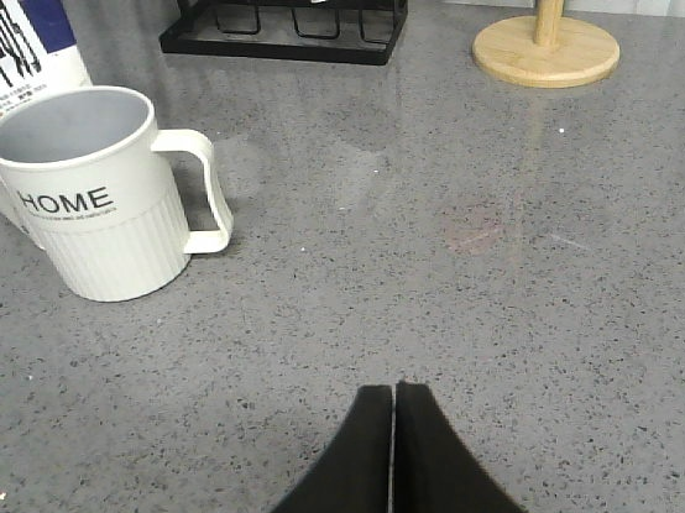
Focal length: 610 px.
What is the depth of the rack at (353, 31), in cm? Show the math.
True span ≈ 23.1 cm
Opposite edges: (163, 32), (399, 32)
Span in pixels = 399 - 163 = 236 px
Distance from the camera = focal length · true span / span in pixels = 610 · 23.1 / 236 = 59.7 cm
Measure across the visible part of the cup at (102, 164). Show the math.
True span ≈ 12.0 cm
Opposite edges: (81, 88), (139, 295)
Span in pixels = √((139 - 81)² + (295 - 88)²) = 215 px
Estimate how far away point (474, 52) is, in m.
0.572
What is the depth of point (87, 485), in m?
0.277
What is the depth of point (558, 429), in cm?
29.0
